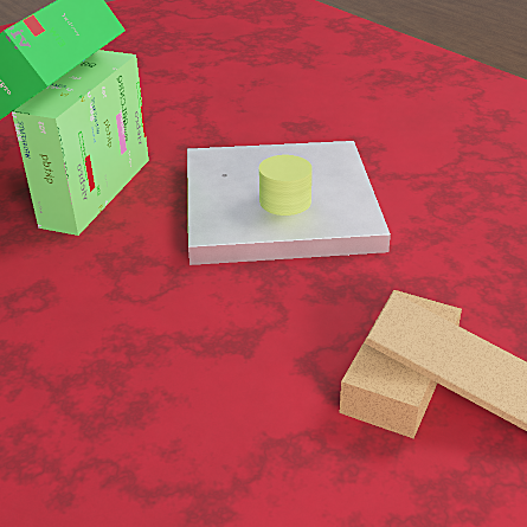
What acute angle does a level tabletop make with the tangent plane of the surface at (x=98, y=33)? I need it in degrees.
Roughly 55°
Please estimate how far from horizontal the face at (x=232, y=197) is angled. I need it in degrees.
Roughly 0°
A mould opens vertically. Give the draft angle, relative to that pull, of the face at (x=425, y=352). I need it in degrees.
Roughly 74°
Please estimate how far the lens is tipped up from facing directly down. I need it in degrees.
Roughly 53°
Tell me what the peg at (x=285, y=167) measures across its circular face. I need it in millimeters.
Roughly 38 mm
